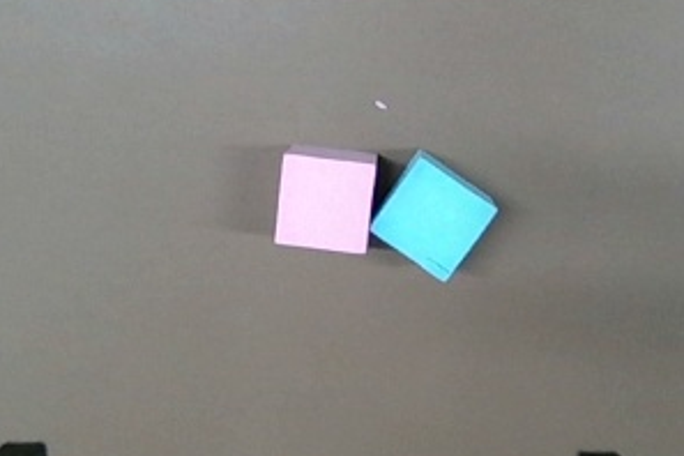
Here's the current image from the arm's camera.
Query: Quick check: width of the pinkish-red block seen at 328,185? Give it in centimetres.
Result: 6.1 cm.
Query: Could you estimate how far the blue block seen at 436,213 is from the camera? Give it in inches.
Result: 22.8 in.
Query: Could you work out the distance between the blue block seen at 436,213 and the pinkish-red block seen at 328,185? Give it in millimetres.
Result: 72 mm.
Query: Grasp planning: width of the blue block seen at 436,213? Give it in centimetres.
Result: 6.3 cm.
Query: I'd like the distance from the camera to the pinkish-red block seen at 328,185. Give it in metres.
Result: 0.575 m.
